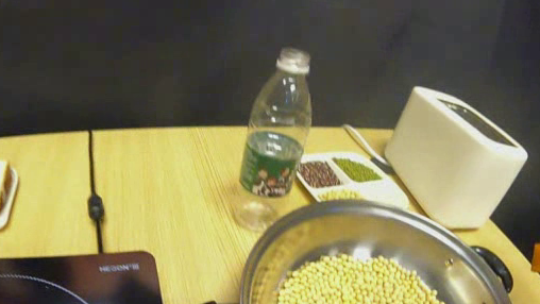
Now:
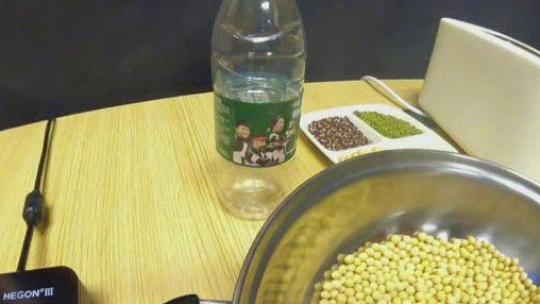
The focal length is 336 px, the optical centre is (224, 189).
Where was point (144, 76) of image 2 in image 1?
[170, 105]
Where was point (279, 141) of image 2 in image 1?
[283, 182]
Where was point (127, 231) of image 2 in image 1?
[167, 230]
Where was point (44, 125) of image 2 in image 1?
[85, 136]
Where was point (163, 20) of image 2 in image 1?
[195, 64]
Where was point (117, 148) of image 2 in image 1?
[151, 165]
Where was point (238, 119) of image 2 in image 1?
[261, 166]
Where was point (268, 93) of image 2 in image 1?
[283, 151]
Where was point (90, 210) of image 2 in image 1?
[137, 213]
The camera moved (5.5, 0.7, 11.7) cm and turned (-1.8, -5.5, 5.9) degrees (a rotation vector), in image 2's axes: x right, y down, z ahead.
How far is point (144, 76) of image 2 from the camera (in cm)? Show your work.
In image 1: (170, 105)
Lens distortion: too large to triangulate
Estimated depth ≈ 42.0 cm
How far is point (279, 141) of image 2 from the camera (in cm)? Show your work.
In image 1: (283, 182)
Lens distortion: too large to triangulate
Estimated depth ≈ 21.4 cm
